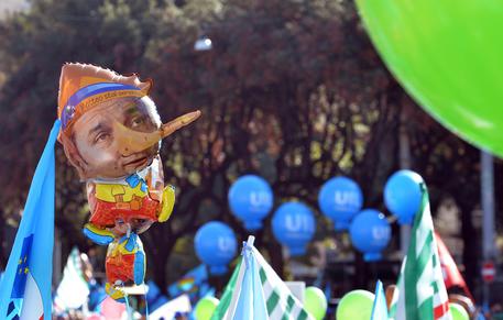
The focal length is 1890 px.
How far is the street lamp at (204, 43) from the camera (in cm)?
3450.1
